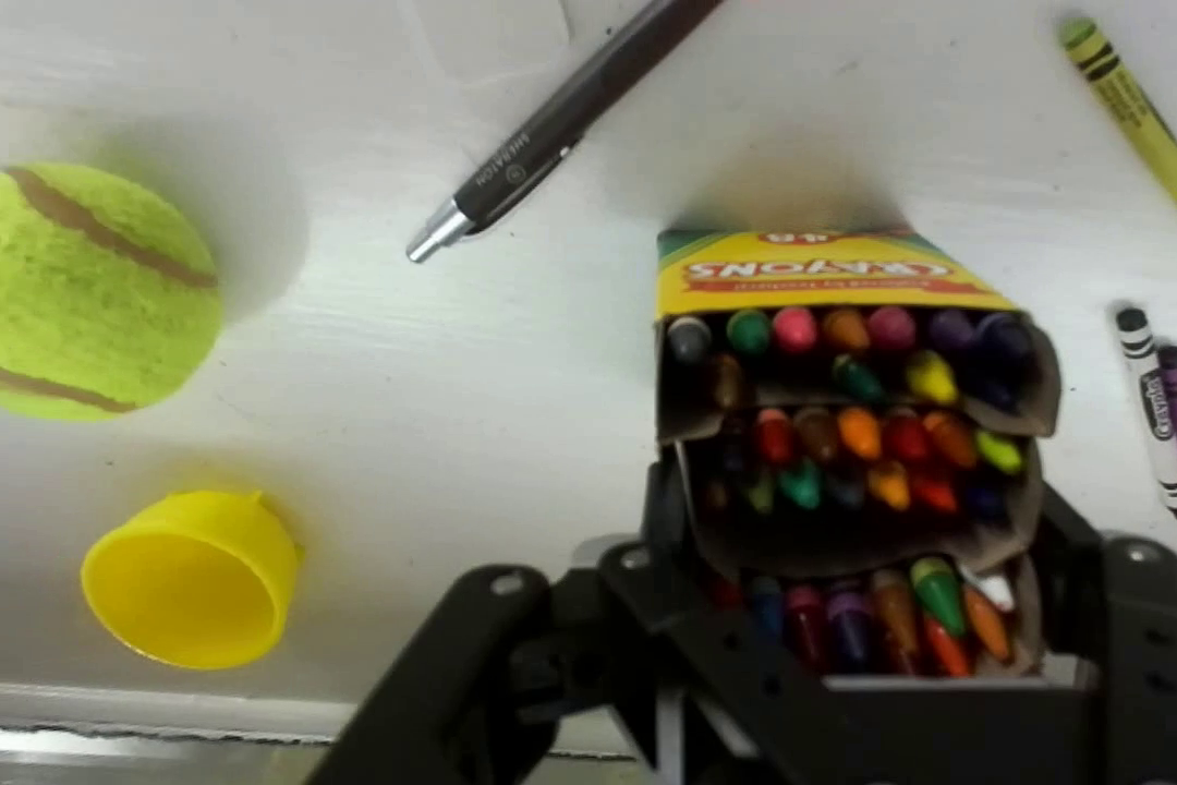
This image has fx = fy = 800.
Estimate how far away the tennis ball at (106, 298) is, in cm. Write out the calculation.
Physical size ~ 5.9 cm
Edge pixels: (106, 173), (106, 418)
Size in pixels = 418 - 173 = 245 px
Depth = focal length * physical size / size in pixels = 800 * 5.9 / 245 = 19.3 cm
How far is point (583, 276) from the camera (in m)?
0.232
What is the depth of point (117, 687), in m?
0.318
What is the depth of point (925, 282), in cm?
16.6
